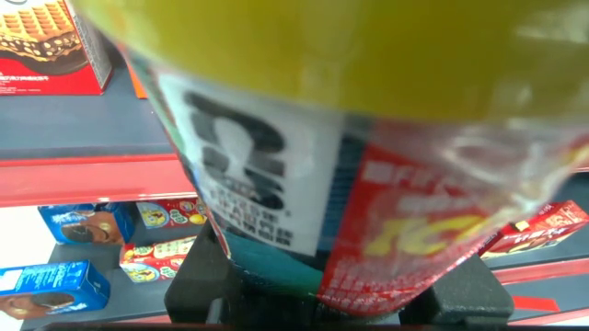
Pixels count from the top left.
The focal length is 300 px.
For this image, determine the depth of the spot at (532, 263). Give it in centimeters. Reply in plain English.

In this image, the depth of the spot at (532, 263) is roughly 70.6 cm.

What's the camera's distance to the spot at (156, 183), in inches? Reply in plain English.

The spot at (156, 183) appears at a camera distance of 9.8 in.

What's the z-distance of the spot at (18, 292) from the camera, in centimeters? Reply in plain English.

Along the camera's viewing axis, the spot at (18, 292) is 44.9 cm out.

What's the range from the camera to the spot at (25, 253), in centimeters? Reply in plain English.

The spot at (25, 253) is at a depth of 55.3 cm.

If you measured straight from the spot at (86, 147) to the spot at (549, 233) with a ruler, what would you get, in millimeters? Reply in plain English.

From the spot at (86, 147) to the spot at (549, 233) it is 857 mm.

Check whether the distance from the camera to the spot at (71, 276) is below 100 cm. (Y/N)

Y

